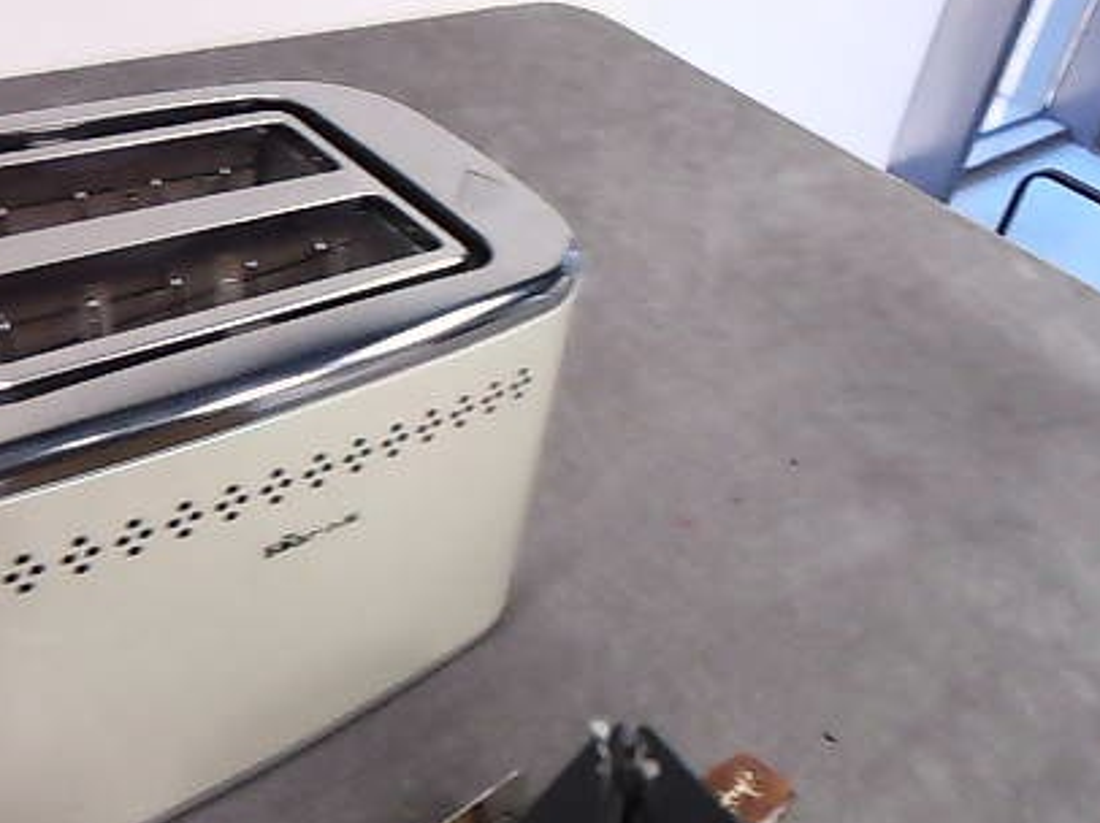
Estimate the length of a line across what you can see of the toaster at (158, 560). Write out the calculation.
Real span ≈ 23.6 cm
Edge pixels: (158, 96), (158, 821)
Apparent span = 821 - 96 = 725 px
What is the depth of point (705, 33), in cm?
135.5
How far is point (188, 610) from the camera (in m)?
0.336
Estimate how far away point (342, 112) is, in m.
0.432
